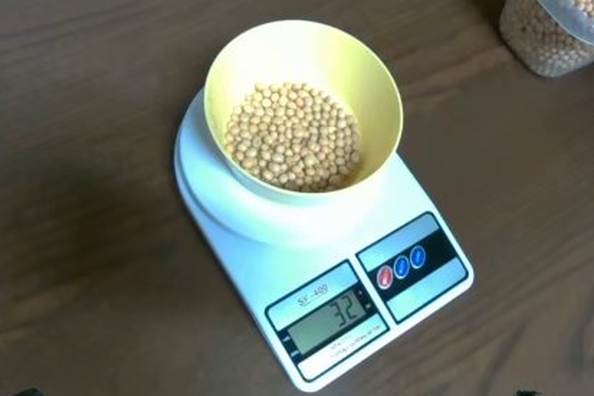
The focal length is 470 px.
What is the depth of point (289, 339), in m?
0.298
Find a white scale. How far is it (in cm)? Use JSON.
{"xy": [344, 272], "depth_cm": 31.3}
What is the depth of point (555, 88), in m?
0.411
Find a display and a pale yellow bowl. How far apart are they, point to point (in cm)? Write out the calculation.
Display: at (341, 311), depth ≈ 30.8 cm
Pale yellow bowl: at (292, 51), depth ≈ 30.3 cm
Gap across the image ≈ 17.2 cm
Depth gap = 30.8 - 30.3 = 0.5 cm
Distance = √(gap across the image² + depth gap²) = √(17.2² + 0.5²) = 17.2 cm
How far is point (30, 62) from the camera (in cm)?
35.4
